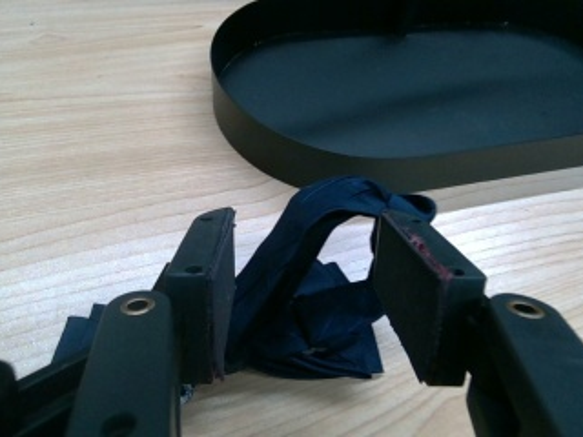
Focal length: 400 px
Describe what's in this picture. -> Two dark gripper fingers are positioned around a bunched dark blue cloth on a pale wooden surface, with a rounded black tray behind it.
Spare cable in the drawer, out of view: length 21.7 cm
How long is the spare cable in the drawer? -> The spare cable is 21.7 cm long.
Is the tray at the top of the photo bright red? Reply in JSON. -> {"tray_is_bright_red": false, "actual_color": "black"}
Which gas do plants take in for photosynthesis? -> Plants take in carbon dioxide for photosynthesis.
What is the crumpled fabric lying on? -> The fabric is on a light wood-grain surface.
From where the camera sits, does pixel column 500, row 126 lie nearer than pixel column 61, row 376? -> Nope
In this picture, how far from the camera is the black oval metal tray seen at column 429, row 164? -> Around 189mm
